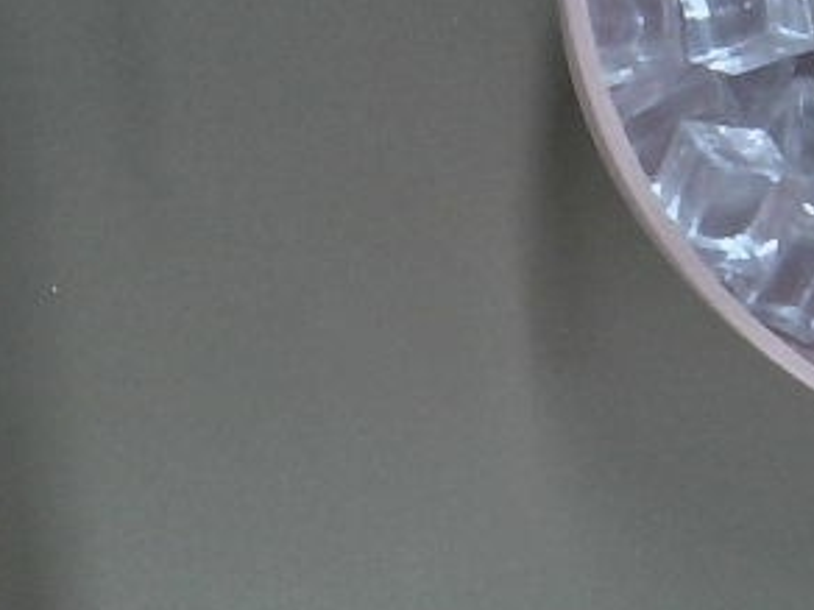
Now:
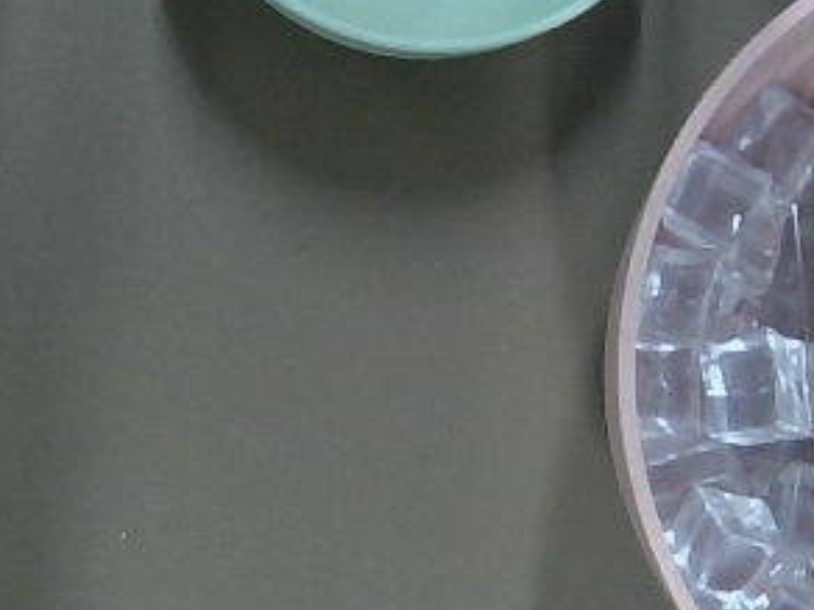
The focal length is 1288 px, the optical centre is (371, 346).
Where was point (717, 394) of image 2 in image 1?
[699, 16]
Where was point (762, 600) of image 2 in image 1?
[771, 243]
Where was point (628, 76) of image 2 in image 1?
out of view
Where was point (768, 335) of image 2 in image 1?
out of view
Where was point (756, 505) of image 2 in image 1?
[757, 136]
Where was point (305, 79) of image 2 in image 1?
out of view
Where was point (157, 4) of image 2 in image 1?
out of view
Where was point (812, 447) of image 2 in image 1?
out of view
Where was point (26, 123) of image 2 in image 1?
out of view
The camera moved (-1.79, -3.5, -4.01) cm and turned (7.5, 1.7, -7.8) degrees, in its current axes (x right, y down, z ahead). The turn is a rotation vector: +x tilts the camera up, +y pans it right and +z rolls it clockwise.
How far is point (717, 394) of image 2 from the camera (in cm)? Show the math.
Same point in image 1: (699, 16)
Lens distortion: small
Without the rotation = (699, 16) rotated by (-7.5, -1.7, 7.8) degrees = (681, 235)
Disparity in y = 235 − 394 = -159 px
Pixels from centre = 235 − 346 = -111 px
Depth = (focal length × move down − pixels from centre × move ahead) ÷ disparity = (1288 × (-3.5) − (-111) × (-4.01)) ÷ (-159) = (-4508 − 445.11) ÷ (-159) = -4953.11 ÷ (-159) = 31.2 cm
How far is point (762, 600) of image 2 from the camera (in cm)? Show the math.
Same point in image 1: (771, 243)
Lens distortion: small
Without the rotation = (771, 243) rotated by (-7.5, -1.7, 7.8) degrees = (729, 464)
Disparity in y = 464 − 600 = -136 px
Pixels from centre = 464 − 346 = 118 px
Depth = (focal length × move down − pixels from centre × move ahead) ÷ disparity = (1288 × (-3.5) − 118 × (-4.01)) ÷ (-136) = (-4508 − (-473.18)) ÷ (-136) = -4034.82 ÷ (-136) = 29.7 cm
